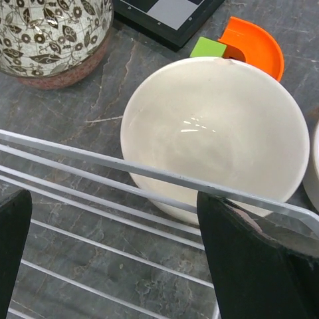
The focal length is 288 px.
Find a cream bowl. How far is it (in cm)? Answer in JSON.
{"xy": [216, 126], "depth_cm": 23.4}
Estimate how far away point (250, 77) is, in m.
0.197
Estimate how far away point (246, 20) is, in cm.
28.5
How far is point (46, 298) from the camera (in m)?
0.219
